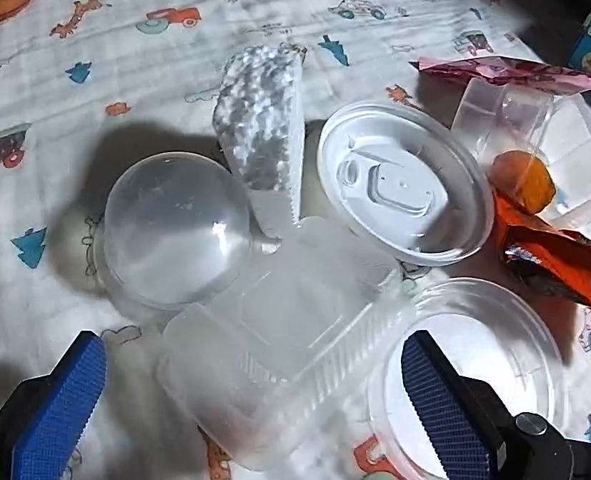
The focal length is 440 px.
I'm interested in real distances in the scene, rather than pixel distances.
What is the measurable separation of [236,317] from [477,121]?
0.551 feet

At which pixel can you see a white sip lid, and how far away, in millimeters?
[402,180], 218 millimeters

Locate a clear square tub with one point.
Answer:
(545,148)

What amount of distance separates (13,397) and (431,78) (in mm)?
303

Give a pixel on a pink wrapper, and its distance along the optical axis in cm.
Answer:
(516, 71), 24.3 cm

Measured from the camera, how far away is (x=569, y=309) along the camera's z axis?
0.210 metres

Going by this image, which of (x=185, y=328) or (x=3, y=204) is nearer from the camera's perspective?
(x=185, y=328)

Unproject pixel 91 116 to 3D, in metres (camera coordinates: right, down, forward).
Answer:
(-0.103, -0.063, 0.200)

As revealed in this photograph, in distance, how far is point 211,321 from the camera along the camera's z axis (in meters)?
0.137

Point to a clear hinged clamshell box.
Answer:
[272, 363]

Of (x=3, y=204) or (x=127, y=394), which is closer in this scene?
(x=127, y=394)

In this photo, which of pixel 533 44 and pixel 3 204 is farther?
pixel 533 44

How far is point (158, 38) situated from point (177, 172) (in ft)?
0.461

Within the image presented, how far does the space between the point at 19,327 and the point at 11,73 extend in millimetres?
156

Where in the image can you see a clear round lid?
[502,348]

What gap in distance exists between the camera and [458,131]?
0.227 meters

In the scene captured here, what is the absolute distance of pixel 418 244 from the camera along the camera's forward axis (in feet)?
0.666

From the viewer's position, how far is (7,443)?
0.064 metres

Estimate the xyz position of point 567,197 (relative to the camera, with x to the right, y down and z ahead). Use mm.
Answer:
(189, -27, 262)

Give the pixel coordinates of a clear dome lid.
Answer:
(174,226)

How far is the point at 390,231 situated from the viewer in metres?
0.203

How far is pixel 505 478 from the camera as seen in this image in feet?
0.229

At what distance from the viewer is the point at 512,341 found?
0.191m
